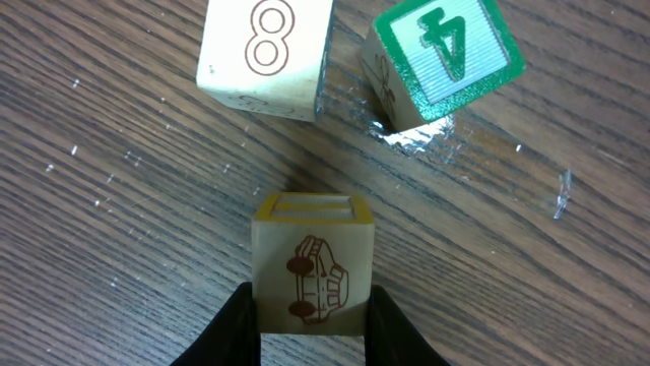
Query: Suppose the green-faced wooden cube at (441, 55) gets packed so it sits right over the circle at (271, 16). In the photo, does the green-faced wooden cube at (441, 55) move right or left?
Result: left
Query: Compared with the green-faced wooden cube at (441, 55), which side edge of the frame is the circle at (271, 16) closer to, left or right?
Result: left
